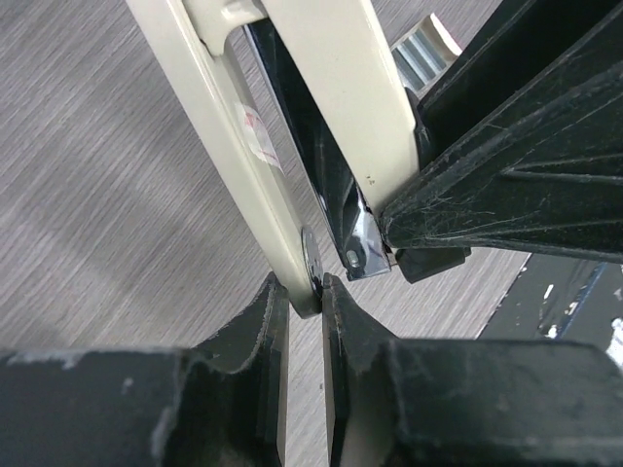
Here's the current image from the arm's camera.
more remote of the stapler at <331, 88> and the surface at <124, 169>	the surface at <124, 169>
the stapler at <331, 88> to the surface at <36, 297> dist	23.5 centimetres
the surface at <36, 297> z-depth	23.2 centimetres
